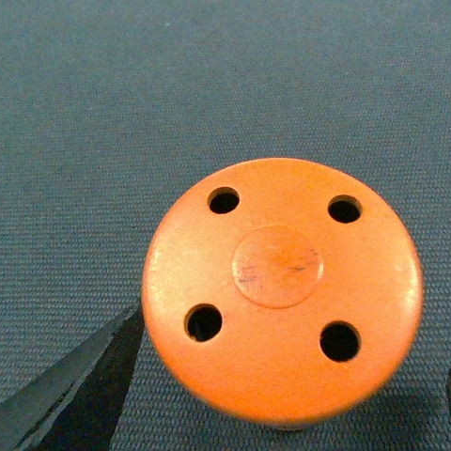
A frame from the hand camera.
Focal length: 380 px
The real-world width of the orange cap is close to 5.3cm.
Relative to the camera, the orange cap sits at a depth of 6.8cm.
